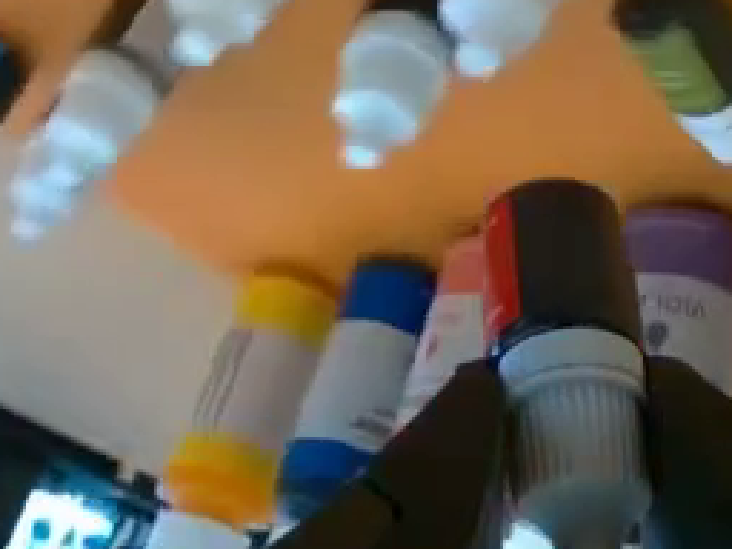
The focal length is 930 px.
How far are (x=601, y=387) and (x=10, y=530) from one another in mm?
530

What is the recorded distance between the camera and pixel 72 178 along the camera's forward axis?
211 mm

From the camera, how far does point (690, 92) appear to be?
156 mm

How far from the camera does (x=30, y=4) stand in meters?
0.23

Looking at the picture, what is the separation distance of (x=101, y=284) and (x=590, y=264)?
0.30m

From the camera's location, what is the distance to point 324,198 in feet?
0.88

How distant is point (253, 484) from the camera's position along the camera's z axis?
274 mm

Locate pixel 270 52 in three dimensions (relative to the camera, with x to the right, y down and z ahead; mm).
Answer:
(-21, -51, 218)

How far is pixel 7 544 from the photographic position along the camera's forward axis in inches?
21.75

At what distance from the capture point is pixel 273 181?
268 mm

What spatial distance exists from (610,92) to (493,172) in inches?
1.78

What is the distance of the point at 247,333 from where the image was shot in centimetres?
29.9

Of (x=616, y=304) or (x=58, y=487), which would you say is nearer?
(x=616, y=304)

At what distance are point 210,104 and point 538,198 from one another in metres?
0.15

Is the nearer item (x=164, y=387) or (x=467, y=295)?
(x=467, y=295)

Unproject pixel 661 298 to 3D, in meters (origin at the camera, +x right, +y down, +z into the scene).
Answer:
(0.066, 0.005, 0.199)

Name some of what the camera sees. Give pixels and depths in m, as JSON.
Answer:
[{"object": "red label", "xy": [501, 275], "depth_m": 0.103}]

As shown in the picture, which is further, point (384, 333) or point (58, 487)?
point (58, 487)
